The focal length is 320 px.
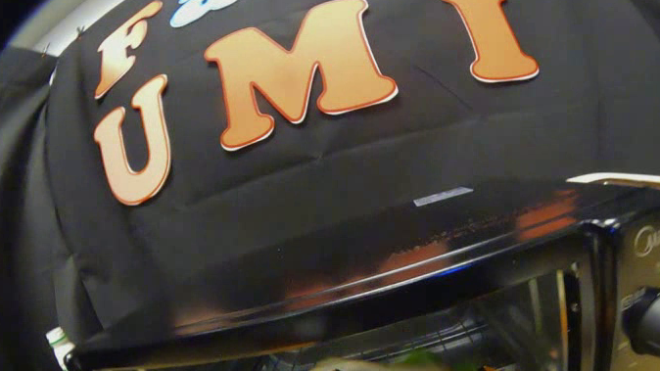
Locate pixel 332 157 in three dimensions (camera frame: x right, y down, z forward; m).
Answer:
(0.003, -0.055, 0.540)

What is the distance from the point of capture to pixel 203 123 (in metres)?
0.588

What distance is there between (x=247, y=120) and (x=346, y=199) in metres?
0.248

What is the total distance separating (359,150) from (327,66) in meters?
0.194

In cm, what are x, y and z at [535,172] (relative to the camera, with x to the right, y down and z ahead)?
(35.2, -4.0, 48.1)

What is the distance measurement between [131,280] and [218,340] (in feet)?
2.263

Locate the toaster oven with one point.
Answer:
[453, 270]

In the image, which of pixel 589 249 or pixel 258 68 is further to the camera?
pixel 258 68

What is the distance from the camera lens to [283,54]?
568 millimetres

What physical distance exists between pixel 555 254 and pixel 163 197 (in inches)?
26.16

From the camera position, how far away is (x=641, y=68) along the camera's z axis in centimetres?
44.5

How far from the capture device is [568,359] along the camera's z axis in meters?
0.086

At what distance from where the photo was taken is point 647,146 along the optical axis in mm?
437

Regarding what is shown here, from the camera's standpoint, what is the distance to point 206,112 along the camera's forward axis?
0.589 m

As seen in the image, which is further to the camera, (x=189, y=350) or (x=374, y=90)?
(x=374, y=90)

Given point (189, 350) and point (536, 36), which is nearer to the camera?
point (189, 350)

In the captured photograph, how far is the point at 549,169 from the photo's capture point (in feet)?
1.564

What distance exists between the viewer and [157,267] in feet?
1.963
